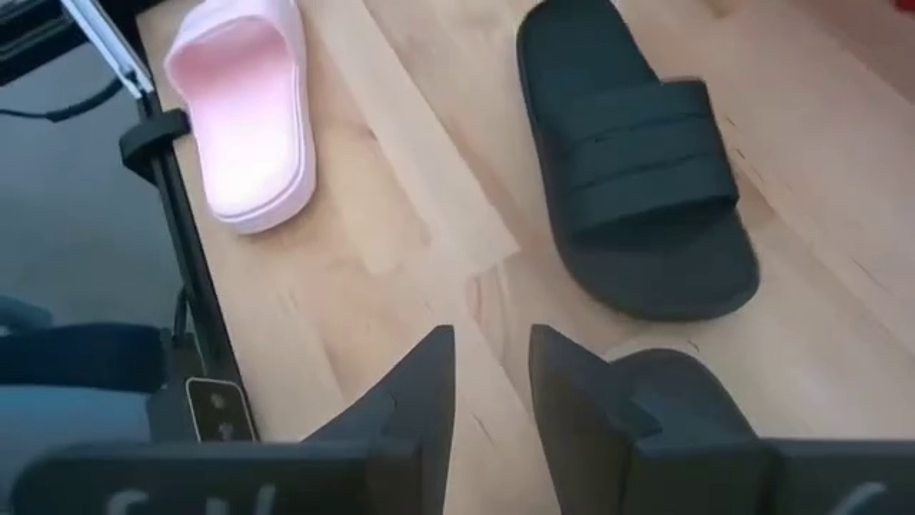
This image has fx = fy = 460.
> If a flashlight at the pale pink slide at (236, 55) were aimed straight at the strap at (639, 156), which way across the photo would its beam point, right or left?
Right
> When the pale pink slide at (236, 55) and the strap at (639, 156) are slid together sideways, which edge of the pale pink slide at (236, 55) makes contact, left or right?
Right
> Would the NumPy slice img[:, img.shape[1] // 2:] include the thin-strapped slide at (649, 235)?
Yes
